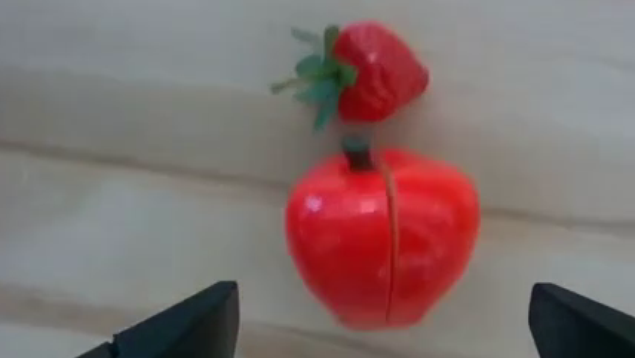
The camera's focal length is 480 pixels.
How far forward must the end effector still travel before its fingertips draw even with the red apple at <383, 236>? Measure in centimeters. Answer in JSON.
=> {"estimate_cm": 2.5}
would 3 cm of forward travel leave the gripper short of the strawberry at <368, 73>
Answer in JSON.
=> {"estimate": true}
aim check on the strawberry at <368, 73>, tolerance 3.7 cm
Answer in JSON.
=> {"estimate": false}
